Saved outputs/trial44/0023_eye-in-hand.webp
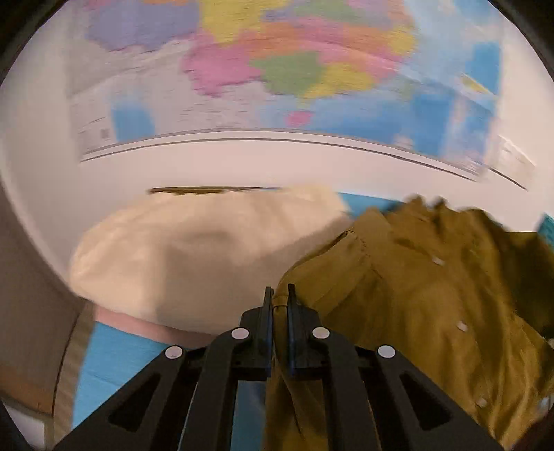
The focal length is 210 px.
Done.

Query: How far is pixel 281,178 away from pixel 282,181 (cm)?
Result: about 0.9 cm
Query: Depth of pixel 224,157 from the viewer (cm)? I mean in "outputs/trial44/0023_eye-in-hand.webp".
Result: about 35.6 cm
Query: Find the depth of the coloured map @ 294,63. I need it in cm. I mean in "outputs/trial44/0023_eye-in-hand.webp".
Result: about 23.4 cm
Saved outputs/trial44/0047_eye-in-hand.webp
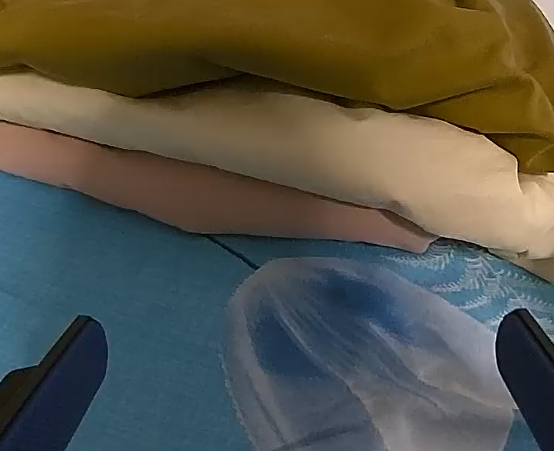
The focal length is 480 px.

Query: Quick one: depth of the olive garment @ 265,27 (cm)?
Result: about 18.6 cm
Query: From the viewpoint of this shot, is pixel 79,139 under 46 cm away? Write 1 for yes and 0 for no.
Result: 1
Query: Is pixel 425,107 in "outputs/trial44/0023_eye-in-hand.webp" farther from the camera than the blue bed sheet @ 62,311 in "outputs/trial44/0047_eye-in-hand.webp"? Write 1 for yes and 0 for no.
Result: 1
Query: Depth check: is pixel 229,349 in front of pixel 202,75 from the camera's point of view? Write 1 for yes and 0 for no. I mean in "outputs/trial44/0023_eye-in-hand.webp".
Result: 1
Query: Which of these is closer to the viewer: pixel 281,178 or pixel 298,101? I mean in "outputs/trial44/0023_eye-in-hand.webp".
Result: pixel 298,101
